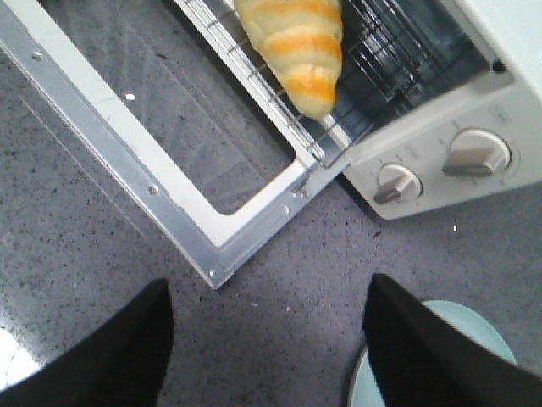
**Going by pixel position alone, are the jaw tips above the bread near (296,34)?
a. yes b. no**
b.

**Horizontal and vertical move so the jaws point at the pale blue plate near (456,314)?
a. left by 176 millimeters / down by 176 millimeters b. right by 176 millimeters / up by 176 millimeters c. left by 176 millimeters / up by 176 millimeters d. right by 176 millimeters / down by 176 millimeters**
d.

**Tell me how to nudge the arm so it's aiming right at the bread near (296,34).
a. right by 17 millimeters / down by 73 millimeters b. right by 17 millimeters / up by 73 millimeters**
b.

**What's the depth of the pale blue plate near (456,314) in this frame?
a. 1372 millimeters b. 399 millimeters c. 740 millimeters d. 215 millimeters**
b.

